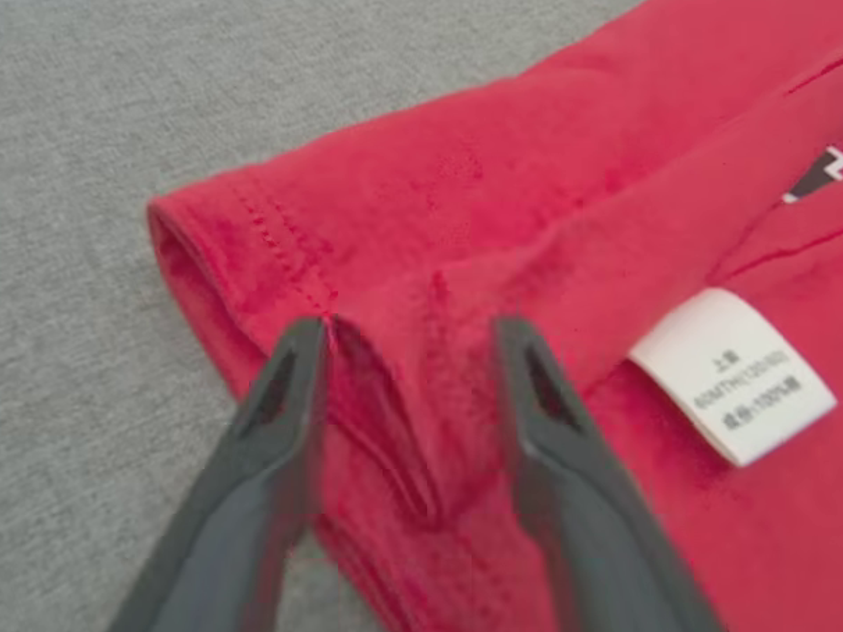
<question>Width across the small white tag, please. (in centimetres)</question>
<answer>3.0</answer>
<question>From the camera's point of view, which is nearer: the small white tag or the red garment?</question>
<answer>small white tag</answer>
